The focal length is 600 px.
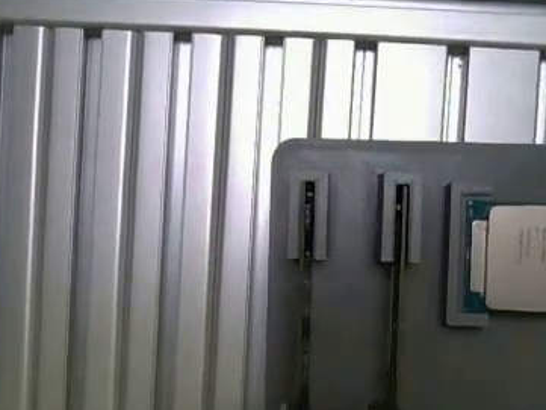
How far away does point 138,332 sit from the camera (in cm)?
26.3

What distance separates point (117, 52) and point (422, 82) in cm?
13.4

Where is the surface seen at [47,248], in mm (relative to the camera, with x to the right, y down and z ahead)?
(-100, 20, 267)

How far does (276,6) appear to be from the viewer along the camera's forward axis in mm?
264

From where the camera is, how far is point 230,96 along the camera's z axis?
10.45 inches

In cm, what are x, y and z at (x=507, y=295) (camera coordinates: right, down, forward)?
(9.3, 3.6, 23.1)

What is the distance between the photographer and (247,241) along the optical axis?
0.262m

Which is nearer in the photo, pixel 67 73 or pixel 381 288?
pixel 381 288

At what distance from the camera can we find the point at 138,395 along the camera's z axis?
261mm

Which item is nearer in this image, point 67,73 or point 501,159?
point 501,159

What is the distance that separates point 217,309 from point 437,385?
0.328 ft

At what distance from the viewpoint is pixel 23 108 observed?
10.63 inches

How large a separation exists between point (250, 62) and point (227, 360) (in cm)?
13.1

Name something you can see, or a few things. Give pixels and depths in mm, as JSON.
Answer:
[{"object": "ram", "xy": [395, 310], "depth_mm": 239}]

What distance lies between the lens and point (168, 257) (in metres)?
0.265

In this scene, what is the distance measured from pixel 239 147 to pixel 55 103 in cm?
8.5

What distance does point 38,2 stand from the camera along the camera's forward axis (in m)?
0.271
